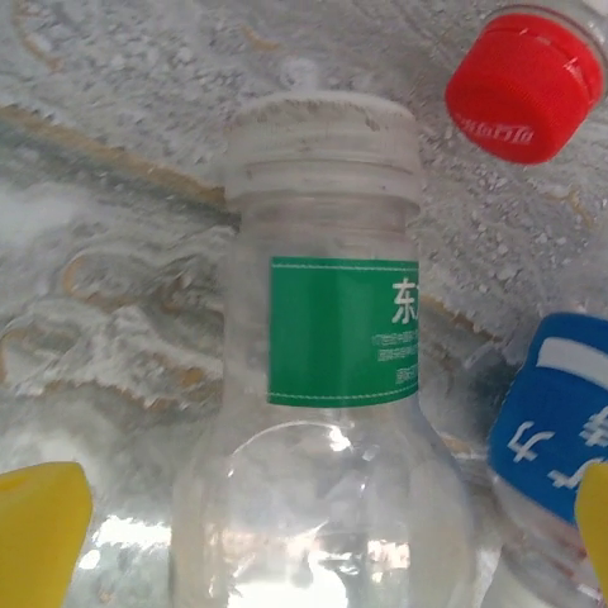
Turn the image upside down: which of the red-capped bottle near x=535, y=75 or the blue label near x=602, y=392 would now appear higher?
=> the blue label
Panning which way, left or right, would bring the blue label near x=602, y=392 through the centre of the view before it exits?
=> right
